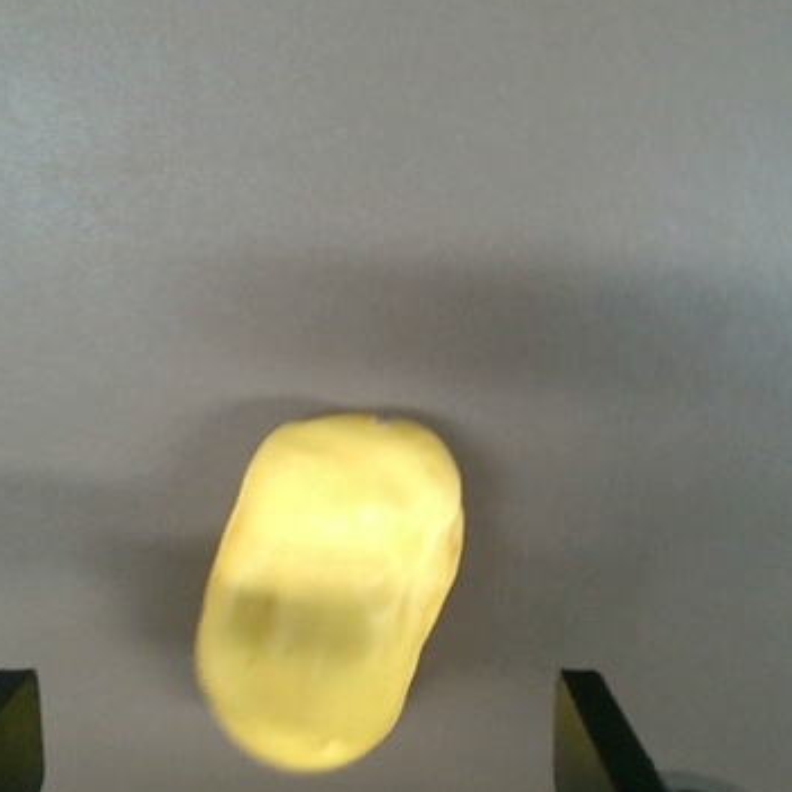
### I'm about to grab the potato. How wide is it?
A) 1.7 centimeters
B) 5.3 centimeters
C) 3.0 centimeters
B) 5.3 centimeters

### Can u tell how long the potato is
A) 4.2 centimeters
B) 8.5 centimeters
B) 8.5 centimeters

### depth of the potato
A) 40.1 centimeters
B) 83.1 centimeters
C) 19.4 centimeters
C) 19.4 centimeters

